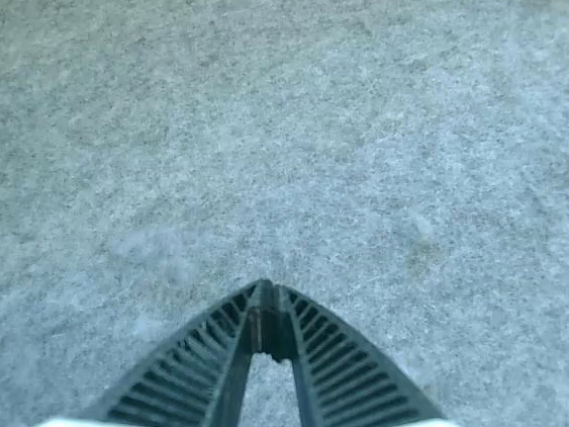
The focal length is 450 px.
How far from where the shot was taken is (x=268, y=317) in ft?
0.362

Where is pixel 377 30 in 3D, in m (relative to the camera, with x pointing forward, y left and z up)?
(0.248, -0.051, 0.100)

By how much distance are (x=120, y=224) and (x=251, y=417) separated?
103mm

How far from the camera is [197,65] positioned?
0.839 ft

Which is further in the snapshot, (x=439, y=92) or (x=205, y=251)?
(x=439, y=92)

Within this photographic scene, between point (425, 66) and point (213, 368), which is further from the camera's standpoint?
point (425, 66)

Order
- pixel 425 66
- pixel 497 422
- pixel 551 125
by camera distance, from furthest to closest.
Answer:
1. pixel 425 66
2. pixel 551 125
3. pixel 497 422

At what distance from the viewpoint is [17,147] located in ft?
0.801

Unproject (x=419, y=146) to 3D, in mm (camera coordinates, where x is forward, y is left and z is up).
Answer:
(205, -62, 31)

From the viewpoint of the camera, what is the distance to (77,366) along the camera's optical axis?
7.03 inches

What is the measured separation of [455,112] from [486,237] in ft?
0.215

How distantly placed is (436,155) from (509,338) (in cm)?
8.3

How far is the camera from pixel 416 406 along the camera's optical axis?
79mm

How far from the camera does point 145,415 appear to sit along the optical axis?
0.254 feet

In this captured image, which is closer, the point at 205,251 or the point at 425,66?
the point at 205,251

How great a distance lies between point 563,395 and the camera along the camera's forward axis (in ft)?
0.484

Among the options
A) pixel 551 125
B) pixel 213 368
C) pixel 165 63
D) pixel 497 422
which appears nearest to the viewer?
pixel 213 368

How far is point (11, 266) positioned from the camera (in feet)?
0.678

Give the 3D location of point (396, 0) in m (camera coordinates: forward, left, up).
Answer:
(0.258, -0.064, 0.122)

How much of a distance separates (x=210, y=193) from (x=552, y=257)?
0.470ft

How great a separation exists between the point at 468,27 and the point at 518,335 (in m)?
0.163

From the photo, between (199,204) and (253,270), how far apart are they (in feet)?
0.140

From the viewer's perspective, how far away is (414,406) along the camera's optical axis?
79 millimetres
